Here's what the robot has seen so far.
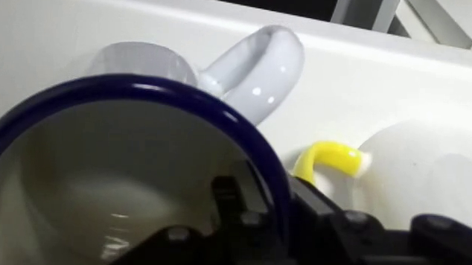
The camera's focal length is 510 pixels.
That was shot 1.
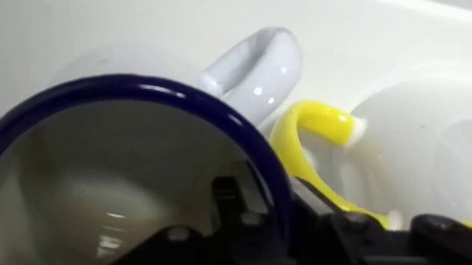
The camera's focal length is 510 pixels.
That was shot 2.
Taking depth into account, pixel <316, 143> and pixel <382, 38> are 5 cm apart.
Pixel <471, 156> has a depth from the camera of 19 cm.
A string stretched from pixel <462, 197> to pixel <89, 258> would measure 13 cm.
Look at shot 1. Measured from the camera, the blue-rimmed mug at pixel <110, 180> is 20 cm away.
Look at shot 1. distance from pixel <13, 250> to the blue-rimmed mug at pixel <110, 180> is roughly 4 cm
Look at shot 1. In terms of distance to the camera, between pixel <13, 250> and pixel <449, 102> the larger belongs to pixel <449, 102>.
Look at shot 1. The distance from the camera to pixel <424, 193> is 24 cm.
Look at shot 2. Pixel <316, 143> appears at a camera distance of 24 cm.
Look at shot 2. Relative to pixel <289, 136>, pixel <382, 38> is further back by 4 cm.
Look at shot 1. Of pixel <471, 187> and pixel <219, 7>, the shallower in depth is pixel <471, 187>.
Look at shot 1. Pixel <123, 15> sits 27 cm from the camera.
